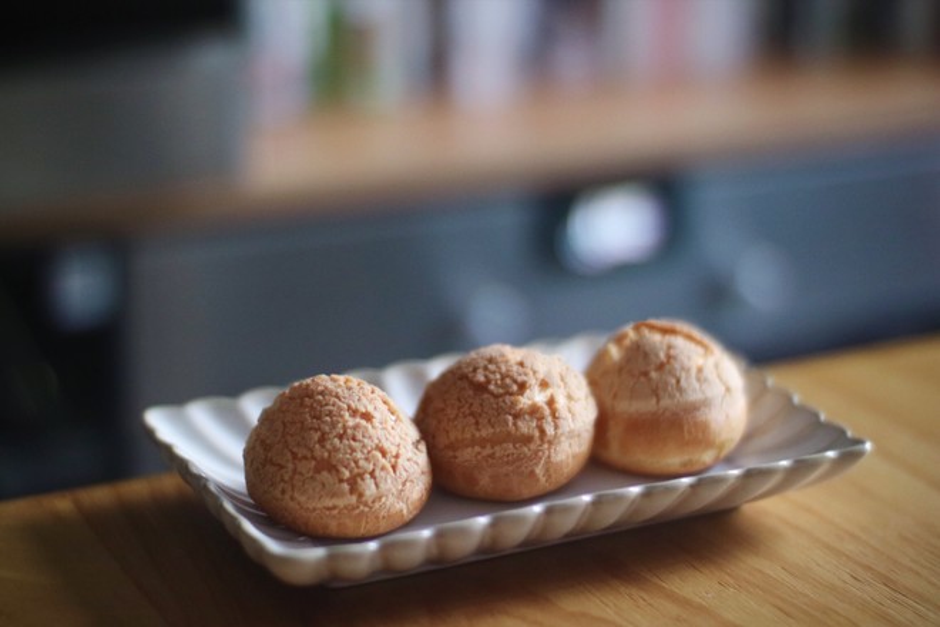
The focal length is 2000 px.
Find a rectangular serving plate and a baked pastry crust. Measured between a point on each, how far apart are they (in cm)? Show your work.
Rectangular serving plate: pixel (480, 522), depth ~ 69.2 cm
Baked pastry crust: pixel (336, 459), depth ~ 70.3 cm
Difference across the image ~ 5.5 cm
Depth difference = 70.3 - 69.2 = 1.1 cm
Distance = sqrt(difference across the image**2 + depth difference**2) = sqrt(5.5**2 + 1.1**2) = 5.6 cm
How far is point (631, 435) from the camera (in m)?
0.753
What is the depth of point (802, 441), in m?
0.782
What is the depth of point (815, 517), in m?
0.765
